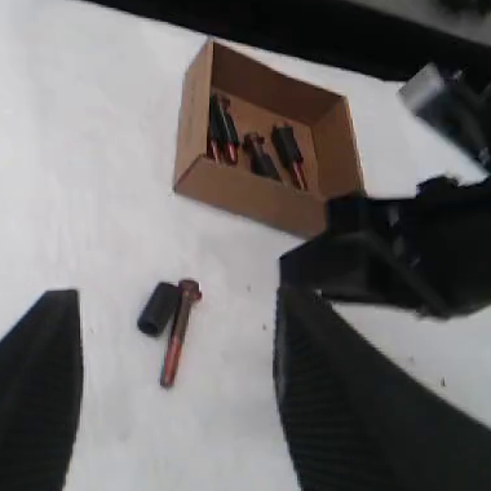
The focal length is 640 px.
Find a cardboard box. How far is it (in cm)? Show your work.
Location: (253, 194)
Edge pixels: (180, 112), (362, 177)
Apparent size = √((362 - 180)² + (177 - 112)²) = 193 px
True size ≈ 16.0 cm
Distance from the camera = focal length × true size / apparent size = 640 × 16.0 / 193 = 53.1 cm
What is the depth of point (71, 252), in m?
0.421
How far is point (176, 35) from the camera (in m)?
0.626
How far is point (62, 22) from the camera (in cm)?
56.3
